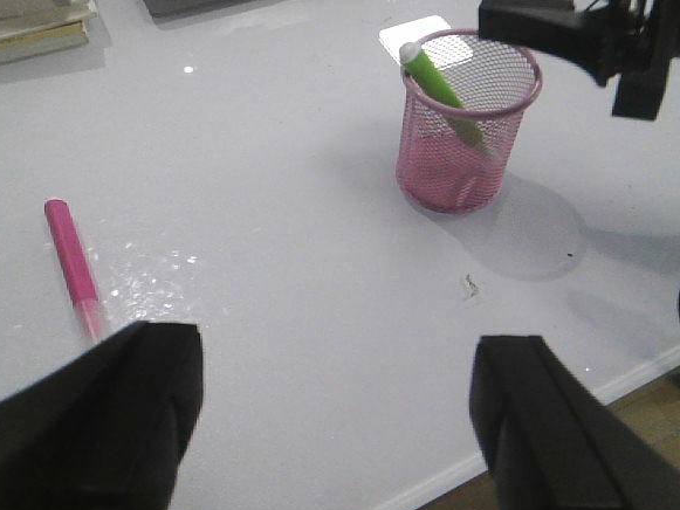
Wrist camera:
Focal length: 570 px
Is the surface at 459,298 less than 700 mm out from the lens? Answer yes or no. Yes
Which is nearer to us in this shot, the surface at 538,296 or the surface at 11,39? Pretty sure it's the surface at 538,296.
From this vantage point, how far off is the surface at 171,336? The surface at 171,336 sits about 107 mm away.
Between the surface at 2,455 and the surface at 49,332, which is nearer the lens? The surface at 2,455, I think.
